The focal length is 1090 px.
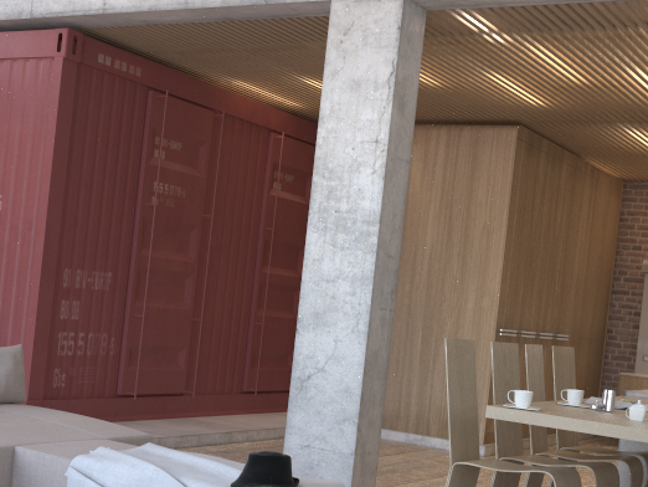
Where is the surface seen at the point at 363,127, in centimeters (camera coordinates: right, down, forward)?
(25, -73, 694)

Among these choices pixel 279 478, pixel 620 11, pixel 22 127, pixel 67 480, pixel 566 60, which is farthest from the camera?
pixel 22 127

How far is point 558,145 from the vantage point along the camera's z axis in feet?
38.1

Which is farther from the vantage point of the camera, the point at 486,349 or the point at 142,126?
the point at 486,349

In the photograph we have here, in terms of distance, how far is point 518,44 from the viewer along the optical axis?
309 inches

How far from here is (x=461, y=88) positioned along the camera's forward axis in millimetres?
9484

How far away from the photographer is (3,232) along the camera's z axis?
8.66 m

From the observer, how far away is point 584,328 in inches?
509

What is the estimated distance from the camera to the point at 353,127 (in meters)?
6.98

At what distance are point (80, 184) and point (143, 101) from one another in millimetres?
1029

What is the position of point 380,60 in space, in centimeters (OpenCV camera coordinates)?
(35, -114, 692)

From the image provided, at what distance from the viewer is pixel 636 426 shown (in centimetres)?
512

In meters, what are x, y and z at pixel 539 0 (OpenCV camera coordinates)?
(1.30, -1.46, 6.69)

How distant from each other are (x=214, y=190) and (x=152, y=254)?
107cm

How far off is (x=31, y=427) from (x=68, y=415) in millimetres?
499

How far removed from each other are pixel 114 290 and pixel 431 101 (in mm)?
3381

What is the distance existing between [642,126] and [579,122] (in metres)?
0.58

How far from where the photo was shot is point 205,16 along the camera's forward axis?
26.0 feet

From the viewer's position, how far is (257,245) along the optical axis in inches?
431

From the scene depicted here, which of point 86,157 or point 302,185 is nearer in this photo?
point 86,157

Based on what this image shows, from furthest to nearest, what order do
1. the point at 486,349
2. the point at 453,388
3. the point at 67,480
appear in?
1. the point at 486,349
2. the point at 453,388
3. the point at 67,480

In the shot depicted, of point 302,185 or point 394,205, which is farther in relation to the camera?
point 302,185

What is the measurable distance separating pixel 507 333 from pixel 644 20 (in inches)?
176
